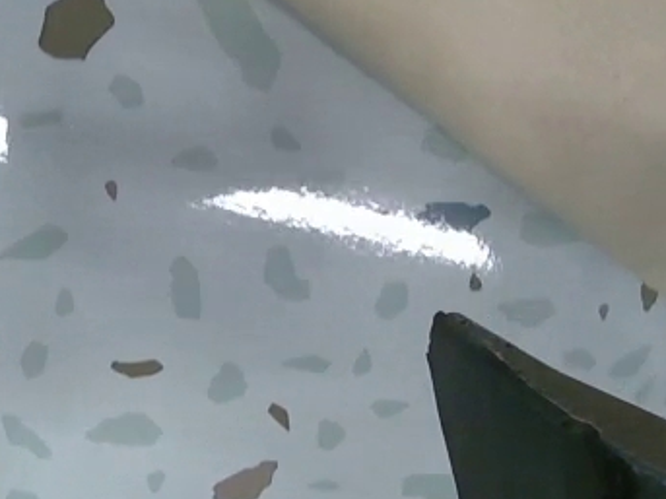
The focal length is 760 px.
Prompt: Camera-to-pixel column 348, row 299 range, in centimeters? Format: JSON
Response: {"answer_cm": 21.5}

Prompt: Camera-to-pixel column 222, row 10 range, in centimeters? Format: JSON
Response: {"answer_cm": 17.4}

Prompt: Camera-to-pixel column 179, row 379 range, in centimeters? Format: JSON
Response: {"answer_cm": 21.6}

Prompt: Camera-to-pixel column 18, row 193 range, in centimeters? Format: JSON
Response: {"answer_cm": 18.3}

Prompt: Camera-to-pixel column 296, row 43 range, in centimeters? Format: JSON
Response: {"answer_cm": 18.1}

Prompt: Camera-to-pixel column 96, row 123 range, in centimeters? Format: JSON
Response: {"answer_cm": 18.0}

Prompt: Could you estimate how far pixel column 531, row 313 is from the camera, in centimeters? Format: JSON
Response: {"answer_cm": 22.8}

